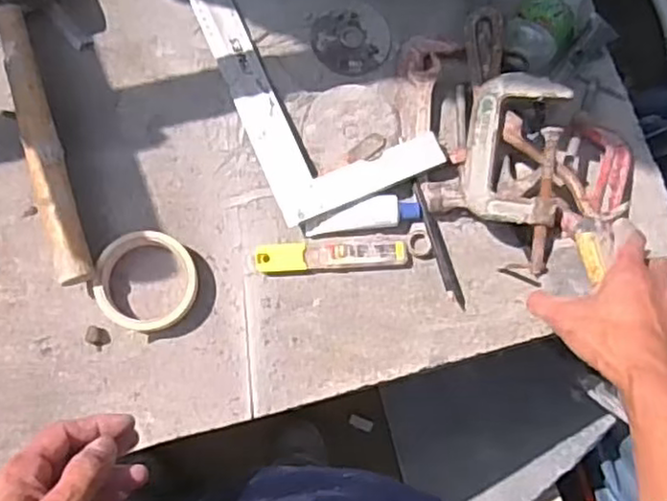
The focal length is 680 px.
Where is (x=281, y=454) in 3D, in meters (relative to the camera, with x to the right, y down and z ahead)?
(-0.104, 0.404, 1.344)

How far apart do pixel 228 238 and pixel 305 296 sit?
0.314 ft

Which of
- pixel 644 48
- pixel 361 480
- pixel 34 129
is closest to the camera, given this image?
pixel 361 480

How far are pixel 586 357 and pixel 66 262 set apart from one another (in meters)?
0.450

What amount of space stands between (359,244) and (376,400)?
2.704 feet

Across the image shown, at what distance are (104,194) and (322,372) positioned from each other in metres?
0.276

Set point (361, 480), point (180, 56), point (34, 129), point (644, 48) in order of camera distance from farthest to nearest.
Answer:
1. point (644, 48)
2. point (180, 56)
3. point (34, 129)
4. point (361, 480)

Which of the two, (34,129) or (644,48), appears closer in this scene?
(34,129)

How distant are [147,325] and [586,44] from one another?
21.24 inches

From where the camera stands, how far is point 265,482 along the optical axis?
1.724 feet

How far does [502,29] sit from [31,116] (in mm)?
473

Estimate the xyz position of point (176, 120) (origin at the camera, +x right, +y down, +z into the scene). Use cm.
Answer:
(-16.0, -13.3, 69.4)

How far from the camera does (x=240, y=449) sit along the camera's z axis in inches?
53.85

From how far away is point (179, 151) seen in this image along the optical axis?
686 mm

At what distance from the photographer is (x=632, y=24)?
4.646 ft

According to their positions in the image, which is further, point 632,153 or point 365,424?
point 365,424

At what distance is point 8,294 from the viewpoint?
649 mm

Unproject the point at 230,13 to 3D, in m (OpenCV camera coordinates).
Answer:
(-0.108, -0.248, 0.714)

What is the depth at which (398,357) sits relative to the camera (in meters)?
0.665

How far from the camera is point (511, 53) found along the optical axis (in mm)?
697

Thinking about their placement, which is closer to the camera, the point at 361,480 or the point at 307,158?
the point at 361,480

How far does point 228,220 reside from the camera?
678mm

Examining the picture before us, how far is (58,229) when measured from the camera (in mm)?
622
